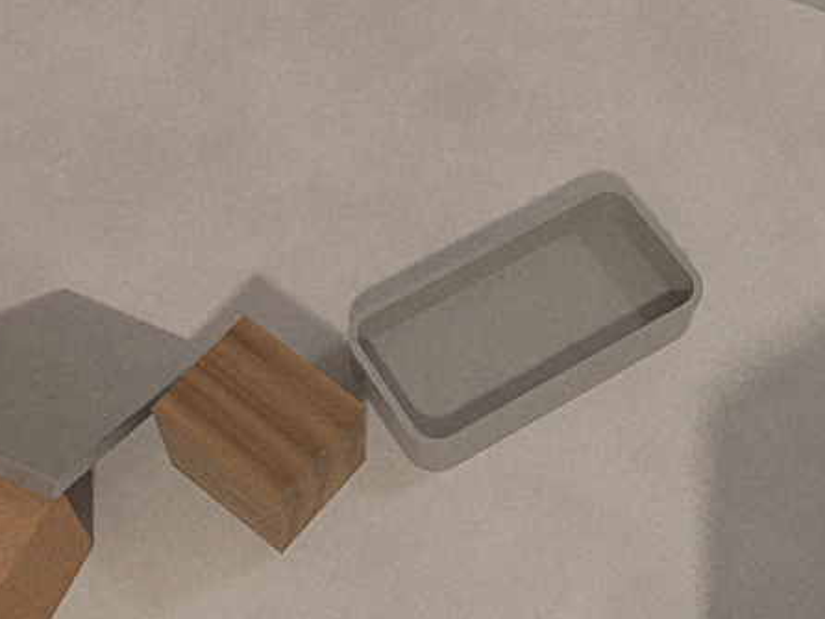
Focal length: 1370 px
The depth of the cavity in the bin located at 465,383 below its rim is 0.017 m.
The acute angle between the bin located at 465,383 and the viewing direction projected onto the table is 57°.
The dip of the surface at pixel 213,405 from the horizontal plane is 0°.
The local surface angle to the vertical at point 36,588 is 0°.
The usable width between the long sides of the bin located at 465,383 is 0.050 m.
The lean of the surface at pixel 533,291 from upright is 90°.
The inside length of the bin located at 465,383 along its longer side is 0.107 m.
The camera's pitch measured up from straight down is 29°.
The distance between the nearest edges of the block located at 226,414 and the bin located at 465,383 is 0.012 m.
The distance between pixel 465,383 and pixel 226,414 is 0.089 m.
